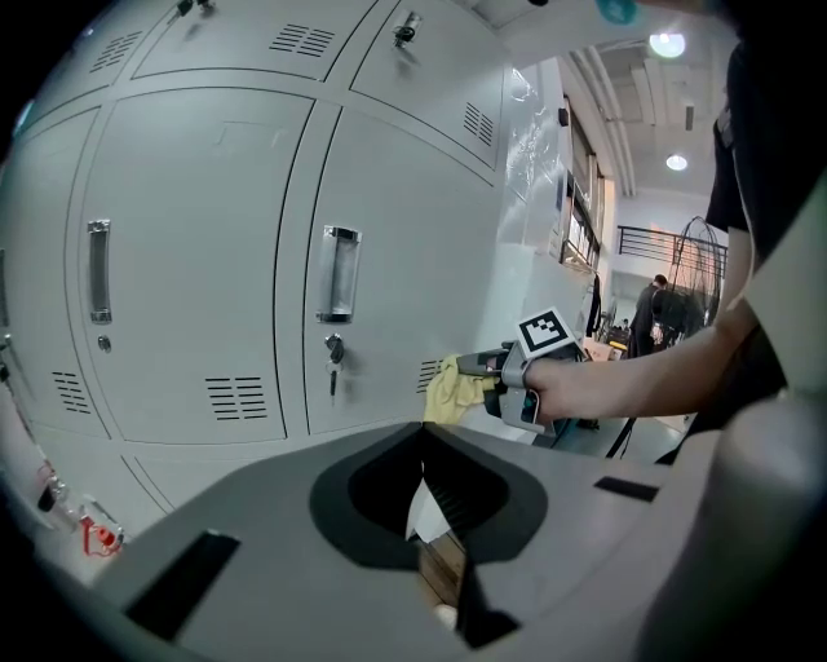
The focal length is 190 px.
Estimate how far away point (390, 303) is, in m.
0.25
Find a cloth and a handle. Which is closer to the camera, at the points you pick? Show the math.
Cloth: pixel (452, 392), depth ≈ 31.2 cm
Handle: pixel (340, 242), depth ≈ 19.4 cm
Compare the depths: 19.4 < 31.2
Closer: handle
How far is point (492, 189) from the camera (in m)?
0.29
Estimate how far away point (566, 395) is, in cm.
19.2
